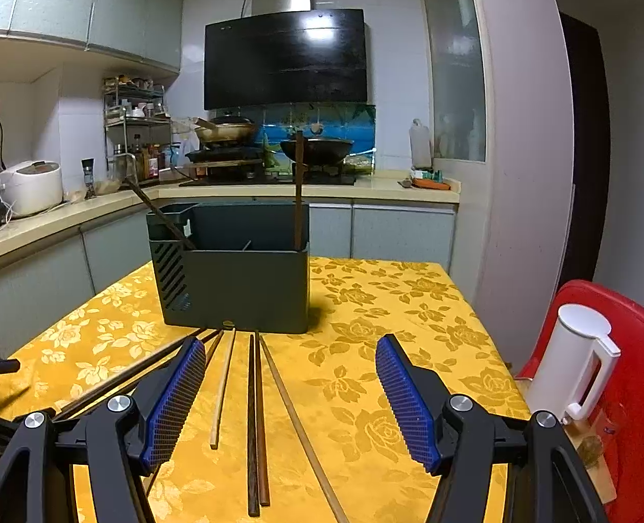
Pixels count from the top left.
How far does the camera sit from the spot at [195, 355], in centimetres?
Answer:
About 10.3 cm.
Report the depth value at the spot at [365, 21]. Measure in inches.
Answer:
About 51.5 in.
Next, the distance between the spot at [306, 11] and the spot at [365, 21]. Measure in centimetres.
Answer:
About 32.7 cm.
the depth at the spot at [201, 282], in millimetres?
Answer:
About 383 mm.
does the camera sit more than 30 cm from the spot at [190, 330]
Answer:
Yep.
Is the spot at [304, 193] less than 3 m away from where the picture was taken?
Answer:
Yep.
